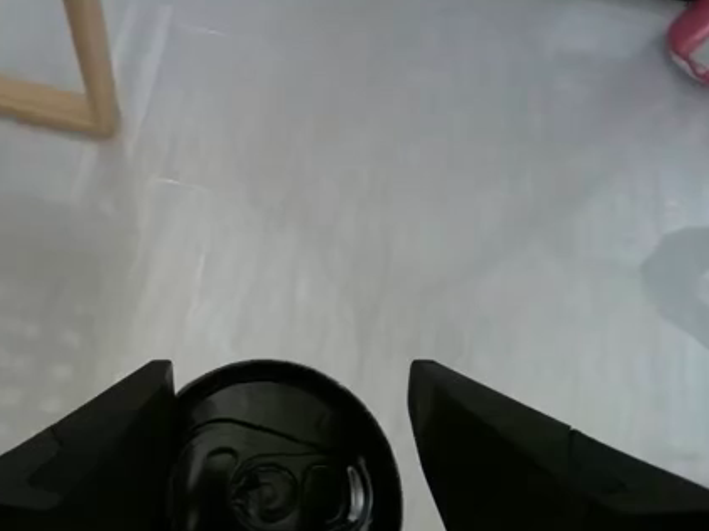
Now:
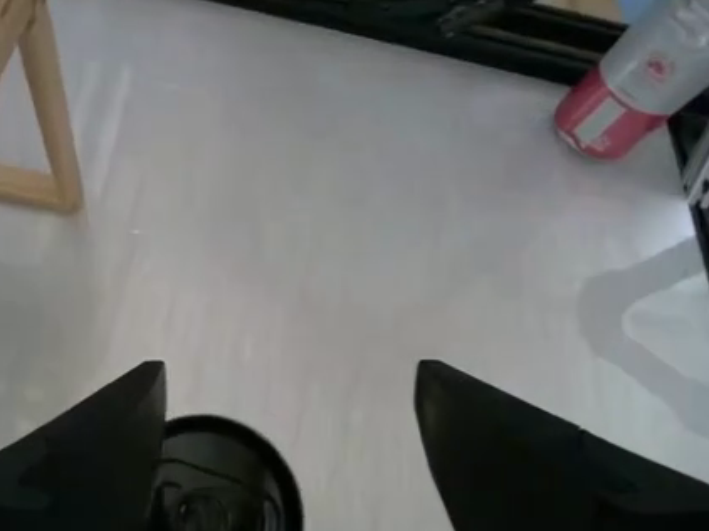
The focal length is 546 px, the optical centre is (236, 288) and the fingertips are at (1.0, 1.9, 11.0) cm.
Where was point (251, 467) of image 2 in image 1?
[329, 427]
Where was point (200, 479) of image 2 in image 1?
[261, 442]
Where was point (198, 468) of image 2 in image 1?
[256, 428]
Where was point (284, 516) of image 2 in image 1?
[372, 488]
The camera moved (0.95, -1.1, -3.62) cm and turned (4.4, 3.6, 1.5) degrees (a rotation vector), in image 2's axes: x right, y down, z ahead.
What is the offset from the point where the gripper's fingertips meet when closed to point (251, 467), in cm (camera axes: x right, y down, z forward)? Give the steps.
In image 1: (329, 427)
Lens distortion: small
Without the rotation = (329, 427) rotated by (-4.4, -3.6, -1.5) degrees = (300, 469)
Shift in x = 300 − 251 = 49 px
Pixels from centre = 300 − 236 = 64 px
Depth = (focal length × move right − pixels from centre × move ahead) ÷ shift = (546 × 0.95 − 64 × (-3.62)) ÷ 49 = (518.7 − (-231.68)) ÷ 49 = 750.38 ÷ 49 = 15.3 cm
Right of the camera = (x − centre x) × depth ÷ focal length = (251 − 236) × 15.3 ÷ 546 = 0.4 cm
Down from the camera = (y − centre y) × depth ÷ focal length = (467 − 288) × 15.3 ÷ 546 = 5.0 cm
From the fingertips = (right, down, depth) − fingertips = (0.4, 5.0, 15.3) − (1.0, 1.9, 11.0) = (-0.6, 3.1, 4.3) cm
Between the fingers? no
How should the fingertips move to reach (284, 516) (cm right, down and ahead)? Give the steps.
In image 1: (372, 488)
Lens distortion: small
Without the rotation = (372, 488) rotated by (-4.4, -3.6, -1.5) degrees = (346, 531)
Shift in x = 346 − 284 = 62 px
Pixels from centre = 346 − 236 = 110 px
Depth = (focal length × move right − pixels from centre × move ahead) ÷ shift = (546 × 0.95 − 110 × (-3.62)) ÷ 62 = (518.7 − (-398.2)) ÷ 62 = 916.9 ÷ 62 = 14.8 cm
Right of the camera = (x − centre x) × depth ÷ focal length = (284 − 236) × 14.8 ÷ 546 = 1.3 cm
Down from the camera = (y − centre y) × depth ÷ focal length = (516 − 288) × 14.8 ÷ 546 = 6.2 cm
From the fingertips = (right, down, depth) − fingertips = (1.3, 6.2, 14.8) − (1.0, 1.9, 11.0) = (0.3, 4.3, 3.8) cm
Between the fingers? no
